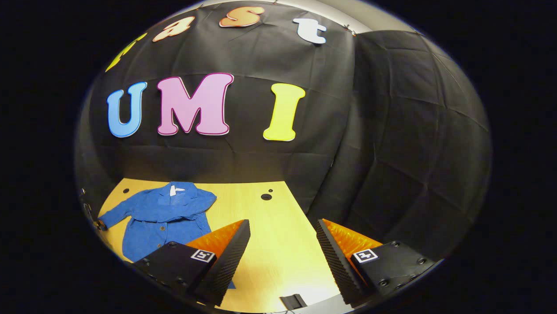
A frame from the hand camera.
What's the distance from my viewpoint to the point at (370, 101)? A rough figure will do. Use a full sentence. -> Seen from the camera, the point at (370, 101) lies at a depth of 56 cm.
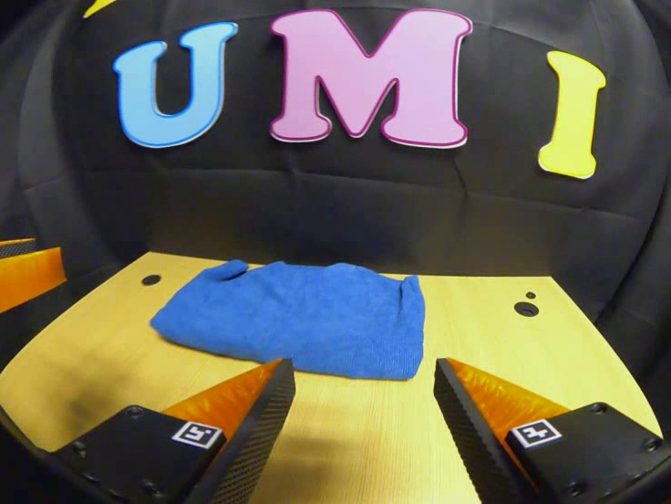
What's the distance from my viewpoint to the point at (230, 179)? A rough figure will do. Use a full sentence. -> Seen from the camera, the point at (230, 179) lies at a depth of 56 cm.
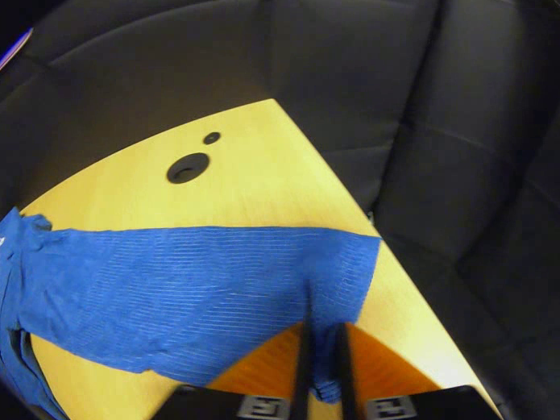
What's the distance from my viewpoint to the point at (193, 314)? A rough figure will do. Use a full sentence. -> Seen from the camera, the point at (193, 314) lies at a depth of 16 cm.
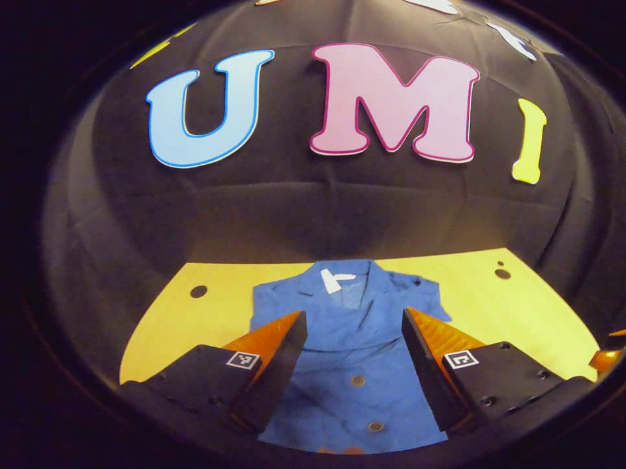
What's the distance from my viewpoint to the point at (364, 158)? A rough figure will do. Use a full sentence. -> Seen from the camera, the point at (364, 158) lies at a depth of 35 cm.
